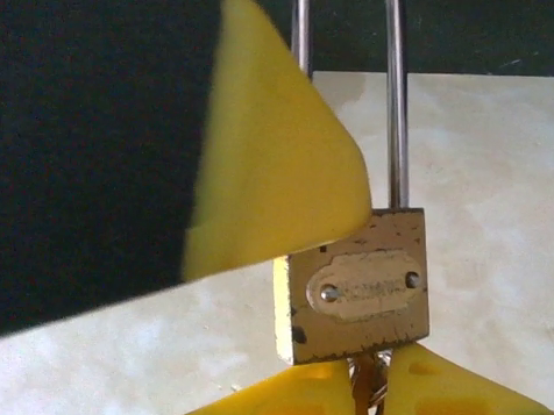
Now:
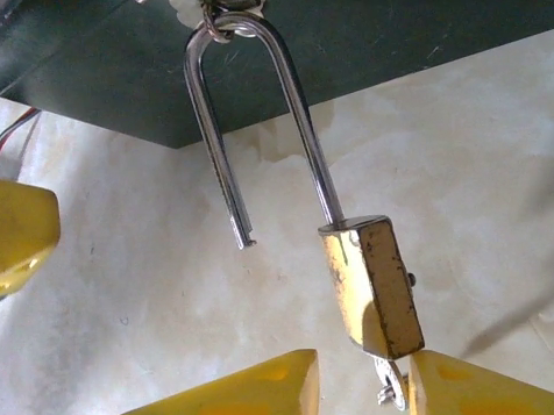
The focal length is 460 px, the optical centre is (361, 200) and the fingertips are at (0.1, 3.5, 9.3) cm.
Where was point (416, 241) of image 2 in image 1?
[443, 238]
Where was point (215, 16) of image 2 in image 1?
out of view
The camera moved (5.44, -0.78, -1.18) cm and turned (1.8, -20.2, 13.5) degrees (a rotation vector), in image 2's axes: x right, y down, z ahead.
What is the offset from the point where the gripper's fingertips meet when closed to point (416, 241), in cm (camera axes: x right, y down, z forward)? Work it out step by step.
Same point in image 1: (443, 238)
Lens distortion: small
With the camera's turn undone = (443, 238) rotated by (-1.8, 20.2, -13.5) degrees = (639, 215)
Shift in x = 639 - 416 = 223 px
Pixels from centre = 639 - 361 = 278 px
Depth = (focal length * move right - pixels from centre * move ahead) / shift = (460 * 5.44 - 278 * (-1.18)) / 223 = (2502.4 - (-328.04)) / 223 = 2830.44 / 223 = 12.7 cm
Right of the camera = (x - centre x) * depth / focal length = (416 - 361) * 12.7 / 460 = 1.5 cm
Down from the camera = (y - centre y) * depth / focal length = (241 - 200) * 12.7 / 460 = 1.1 cm
Offset = (right, down, depth) - fingertips = (1.5, 1.1, 12.7) - (0.1, 3.5, 9.3) = (1.4, -2.4, 3.4) cm
Between the fingers? no
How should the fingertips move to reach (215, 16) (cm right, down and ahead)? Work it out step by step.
Same point in image 1: out of view, so can't triangulate
Depth by eye ~ 10.1 cm
Right of the camera = (x - centre x) * depth / focal length = (215 - 361) * 10.1 / 460 = -3.2 cm
Down from the camera = (y - centre y) * depth / focal length = (16 - 200) * 10.1 / 460 = -4.0 cm
Offset = (right, down, depth) - fingertips = (-3.2, -4.0, 10.1) - (0.1, 3.5, 9.3) = (-3.3, -7.5, 0.8) cm
Between the fingers? no
